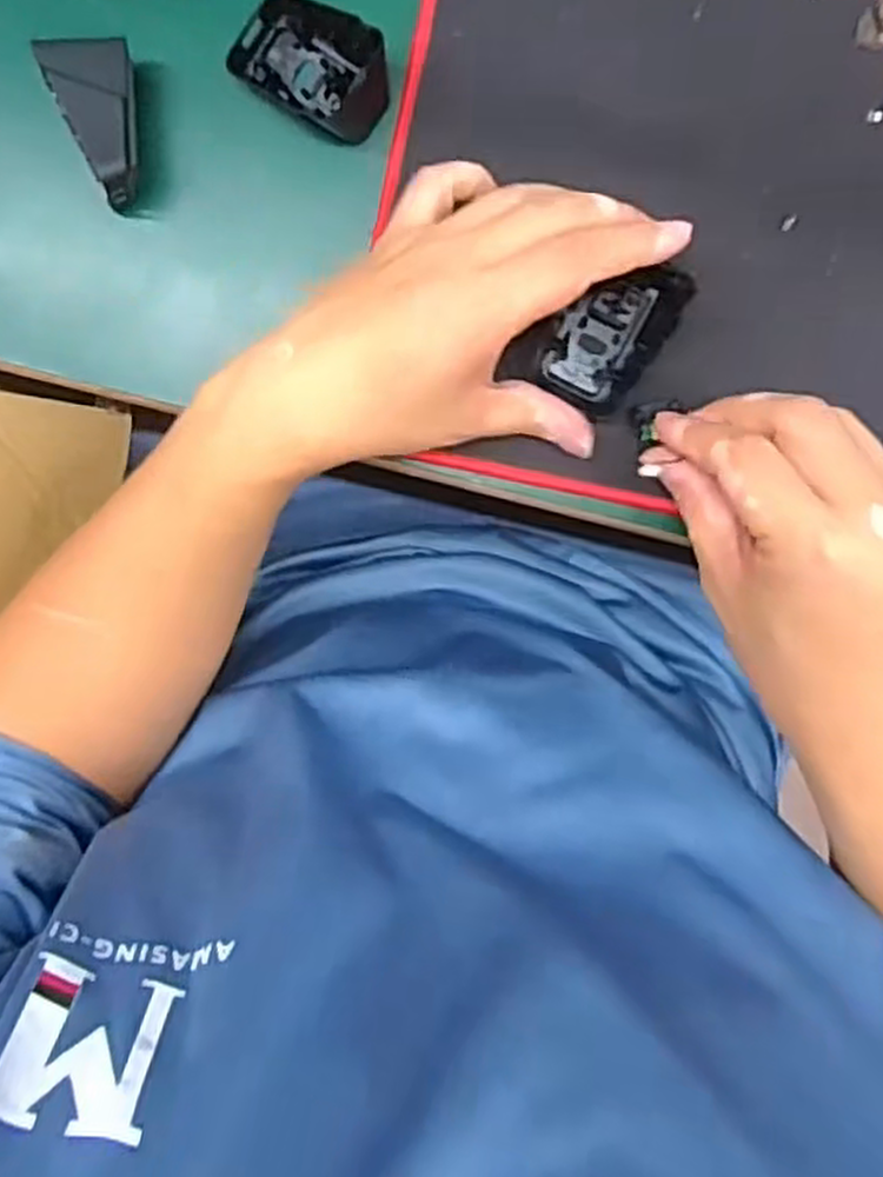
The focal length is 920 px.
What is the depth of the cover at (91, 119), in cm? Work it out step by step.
Edges: (53, 39), (127, 214)
True size ~ 8.4 cm
Size in the image = sqrt((127 - 53)**2 + (214 - 39)**2) = 190 px
Distance from the camera = focal length * true size / size in the image = 920 * 8.4 / 190 = 40.7 cm
